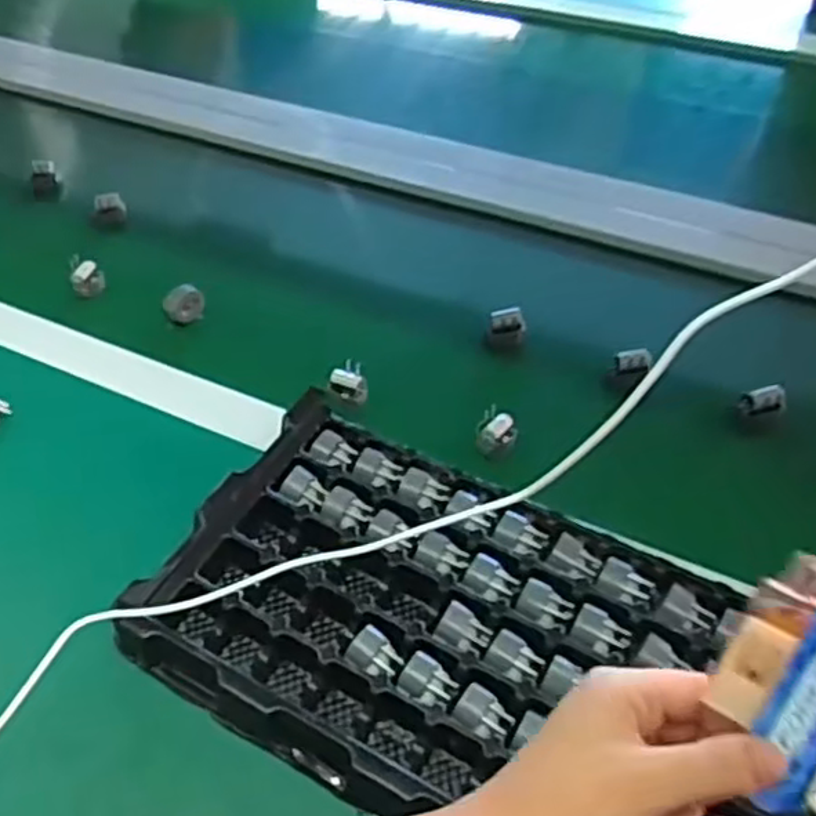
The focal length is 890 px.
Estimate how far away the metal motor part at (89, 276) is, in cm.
76.3
